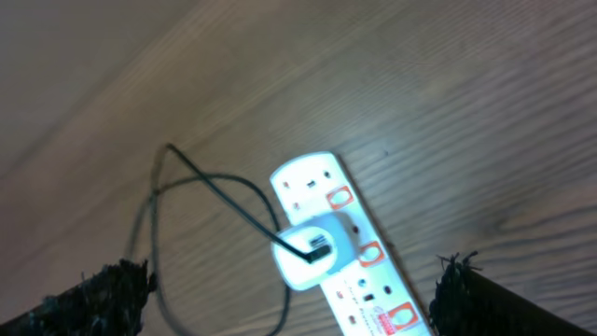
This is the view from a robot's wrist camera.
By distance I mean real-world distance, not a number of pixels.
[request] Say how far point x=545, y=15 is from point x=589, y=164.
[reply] 12.1 cm
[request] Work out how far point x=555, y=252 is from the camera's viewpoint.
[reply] 22.6 cm
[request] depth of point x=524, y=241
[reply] 23.4 cm
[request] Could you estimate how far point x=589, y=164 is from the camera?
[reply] 22.2 cm
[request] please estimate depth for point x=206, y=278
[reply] 35.0 cm
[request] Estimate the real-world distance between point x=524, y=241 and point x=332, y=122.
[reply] 18.7 cm
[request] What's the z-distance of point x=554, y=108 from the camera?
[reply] 23.1 cm
